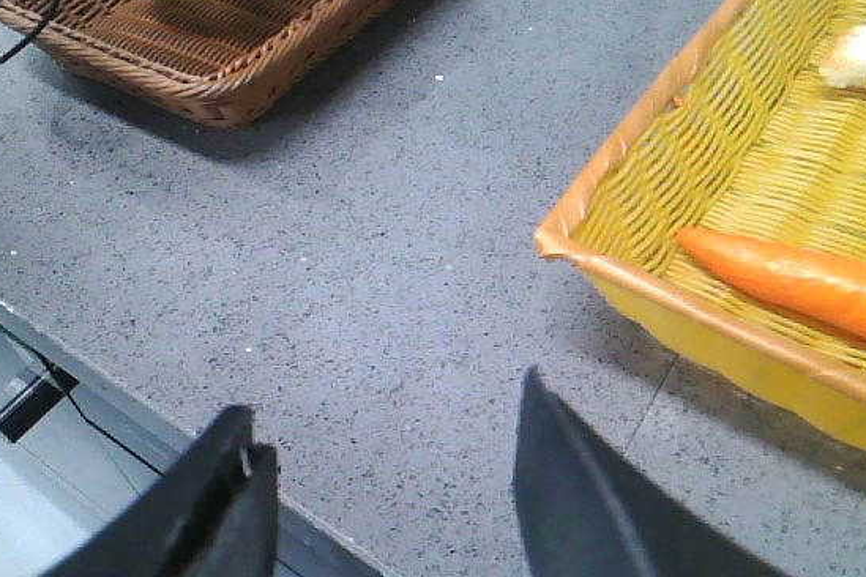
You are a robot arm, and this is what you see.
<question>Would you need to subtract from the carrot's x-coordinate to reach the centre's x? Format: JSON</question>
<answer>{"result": "yes"}</answer>
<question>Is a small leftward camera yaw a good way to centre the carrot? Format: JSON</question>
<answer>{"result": "no"}</answer>
